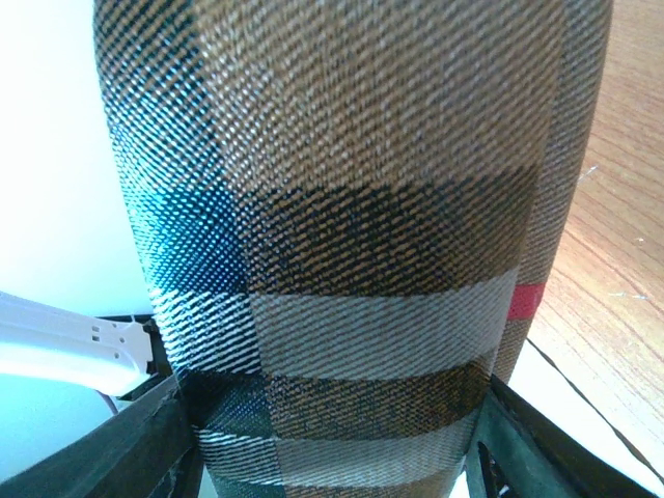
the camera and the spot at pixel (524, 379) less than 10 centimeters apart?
no
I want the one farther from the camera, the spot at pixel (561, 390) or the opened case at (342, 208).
the spot at pixel (561, 390)
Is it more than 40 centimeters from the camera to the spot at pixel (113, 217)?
yes
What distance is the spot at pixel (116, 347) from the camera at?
40.2 centimeters
